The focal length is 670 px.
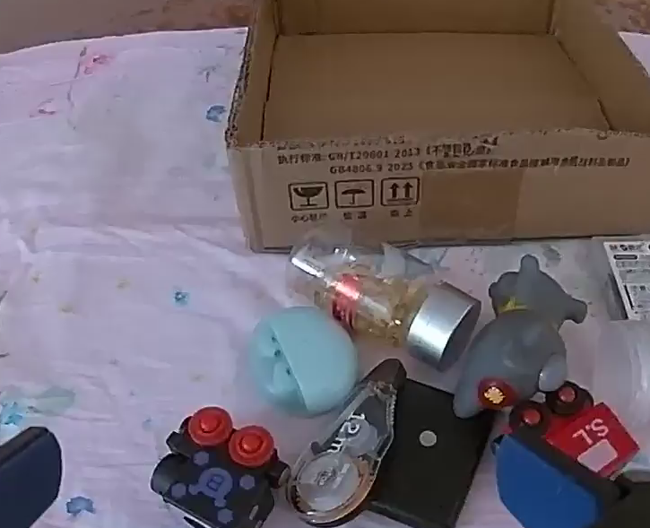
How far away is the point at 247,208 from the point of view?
354mm

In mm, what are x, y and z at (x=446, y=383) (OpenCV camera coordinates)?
(60, 58, 322)

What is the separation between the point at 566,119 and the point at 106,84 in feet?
1.173

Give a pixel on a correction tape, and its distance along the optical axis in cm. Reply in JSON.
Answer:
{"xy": [351, 454], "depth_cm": 27.6}

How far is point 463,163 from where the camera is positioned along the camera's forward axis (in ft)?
1.097

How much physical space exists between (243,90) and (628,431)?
0.876 ft

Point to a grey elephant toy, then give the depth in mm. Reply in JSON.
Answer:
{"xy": [522, 342], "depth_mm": 276}

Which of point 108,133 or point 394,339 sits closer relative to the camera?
point 394,339

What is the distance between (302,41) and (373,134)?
0.140 m

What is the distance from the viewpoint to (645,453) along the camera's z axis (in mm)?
286

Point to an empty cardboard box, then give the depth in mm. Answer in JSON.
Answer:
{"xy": [455, 114], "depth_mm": 451}

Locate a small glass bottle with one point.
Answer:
(383, 302)

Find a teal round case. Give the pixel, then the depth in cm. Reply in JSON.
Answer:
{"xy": [302, 360], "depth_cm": 30.6}

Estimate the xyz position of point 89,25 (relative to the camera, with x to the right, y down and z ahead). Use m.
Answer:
(-0.230, -0.238, 0.604)

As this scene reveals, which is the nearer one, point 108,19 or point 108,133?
point 108,133

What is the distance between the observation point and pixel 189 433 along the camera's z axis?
0.276 meters

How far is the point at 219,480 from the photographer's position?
25.9 centimetres

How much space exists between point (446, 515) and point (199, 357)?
0.147m

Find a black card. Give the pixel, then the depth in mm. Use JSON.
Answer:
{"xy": [432, 463], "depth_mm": 283}

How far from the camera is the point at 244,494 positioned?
0.255 meters

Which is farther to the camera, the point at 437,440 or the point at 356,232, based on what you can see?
the point at 356,232

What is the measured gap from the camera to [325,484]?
0.269 meters

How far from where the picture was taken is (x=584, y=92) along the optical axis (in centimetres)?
46.3
